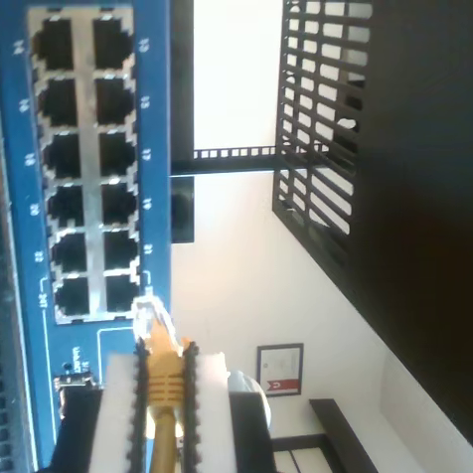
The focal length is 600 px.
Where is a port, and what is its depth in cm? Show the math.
Position in the image: (117, 153)
Endpoints: (117, 133), (117, 175)
Apparent span = 175 − 133 = 42 px
Physical span ≈ 1.1 cm
Distance = focal length × physical span / apparent span = 600 × 1.1 / 42 = 15.7 cm
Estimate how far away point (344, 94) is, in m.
0.433
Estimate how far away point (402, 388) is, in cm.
454.8
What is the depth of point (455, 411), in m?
0.308
